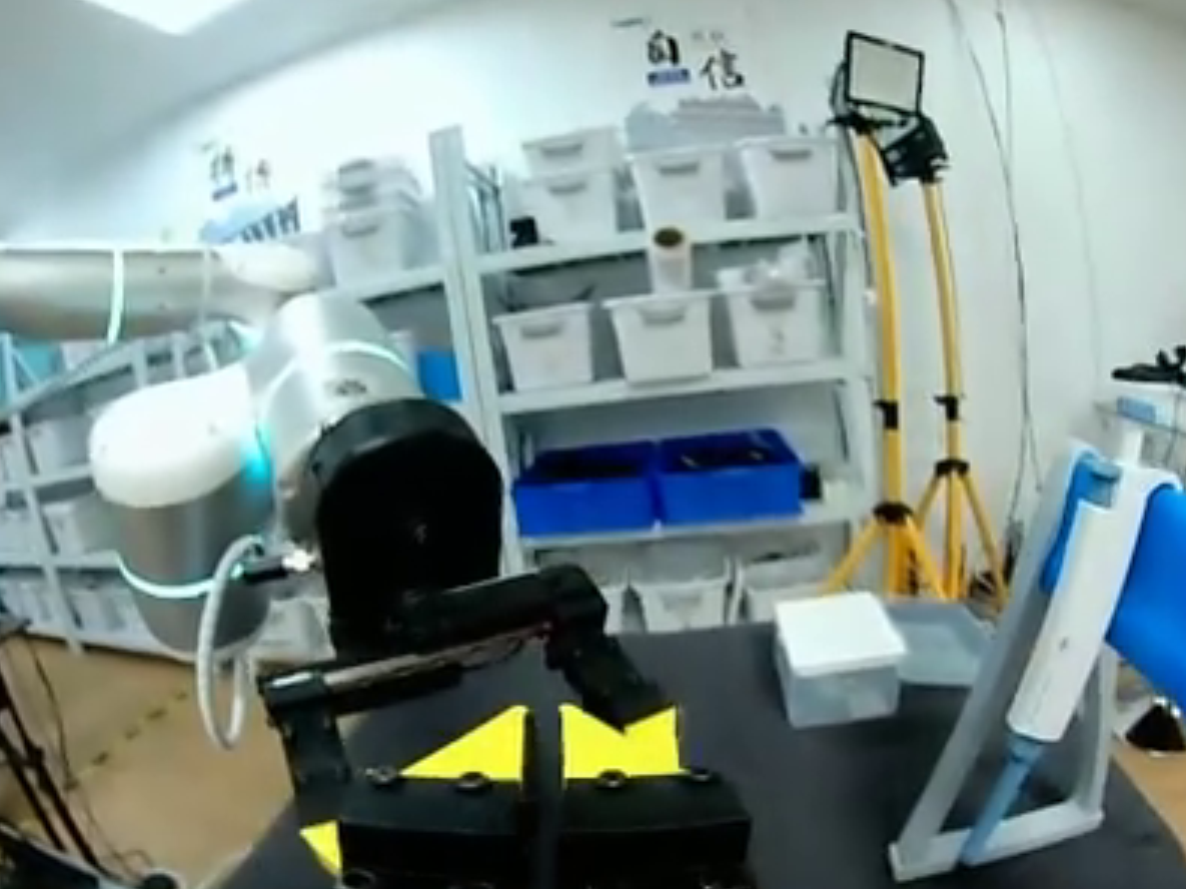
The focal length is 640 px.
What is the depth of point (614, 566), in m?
2.208
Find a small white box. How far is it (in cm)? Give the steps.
Pixel: (665, 334)
Edge pixels: (620, 340), (709, 333)
Size in pixels = √((709 − 620)² + (340 − 333)²) = 89 px
Actual size ≈ 24.6 cm
Distance = focal length × actual size ÷ size in pixels = 640 × 24.6 ÷ 89 = 176.9 cm
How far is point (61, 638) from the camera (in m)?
2.837
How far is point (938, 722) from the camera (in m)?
0.439
